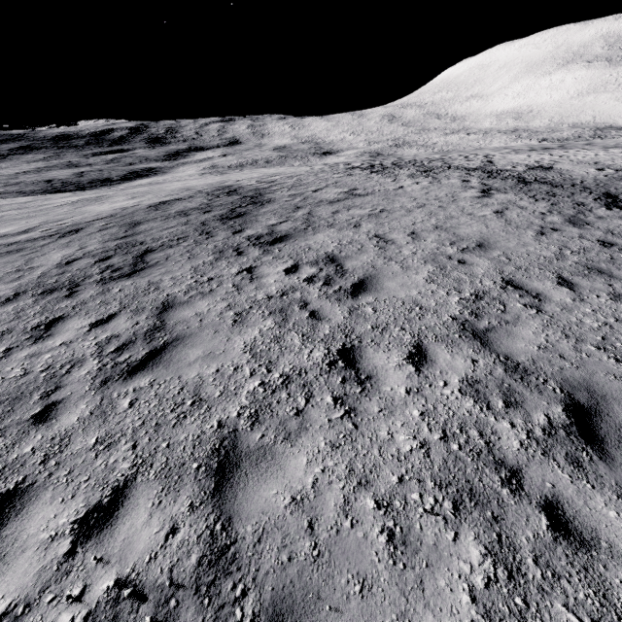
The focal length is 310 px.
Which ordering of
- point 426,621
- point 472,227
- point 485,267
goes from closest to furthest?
point 426,621, point 485,267, point 472,227

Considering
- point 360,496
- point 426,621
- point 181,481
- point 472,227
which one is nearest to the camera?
point 426,621

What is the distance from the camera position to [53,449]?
11.7ft

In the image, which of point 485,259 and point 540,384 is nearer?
point 540,384

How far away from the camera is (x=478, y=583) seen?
7.66 ft

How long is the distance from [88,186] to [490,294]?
89.6 meters

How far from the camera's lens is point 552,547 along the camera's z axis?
8.21 ft

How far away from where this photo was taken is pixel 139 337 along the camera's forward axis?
18.0ft

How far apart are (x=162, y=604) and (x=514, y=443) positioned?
3502 millimetres

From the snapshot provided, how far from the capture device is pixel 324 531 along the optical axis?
2.69 metres

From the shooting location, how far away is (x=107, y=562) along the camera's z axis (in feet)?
8.50

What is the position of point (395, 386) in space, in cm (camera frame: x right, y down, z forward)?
(111, 99, 411)

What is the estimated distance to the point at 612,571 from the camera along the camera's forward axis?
7.73ft

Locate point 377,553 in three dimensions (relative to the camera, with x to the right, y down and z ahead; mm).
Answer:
(542, 1974, 2531)

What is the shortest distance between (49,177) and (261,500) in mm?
107579

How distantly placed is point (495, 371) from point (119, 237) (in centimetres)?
1220

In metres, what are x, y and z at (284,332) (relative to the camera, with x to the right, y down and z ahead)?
(-0.46, 0.37, 5.32)

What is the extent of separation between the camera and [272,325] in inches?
219

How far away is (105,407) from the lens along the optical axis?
4.09 m

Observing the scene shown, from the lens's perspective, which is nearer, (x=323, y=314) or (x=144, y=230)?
(x=323, y=314)

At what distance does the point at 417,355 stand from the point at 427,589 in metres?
2.79

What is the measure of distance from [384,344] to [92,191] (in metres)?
31.2

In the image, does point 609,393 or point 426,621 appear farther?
point 609,393
